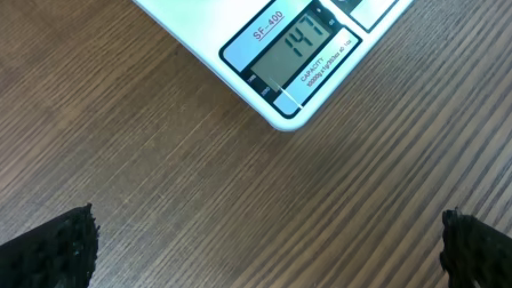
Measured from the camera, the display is 21.6 cm away.
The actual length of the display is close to 4.9 cm.
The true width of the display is 2.0 cm.
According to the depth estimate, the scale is 21.8 cm from the camera.
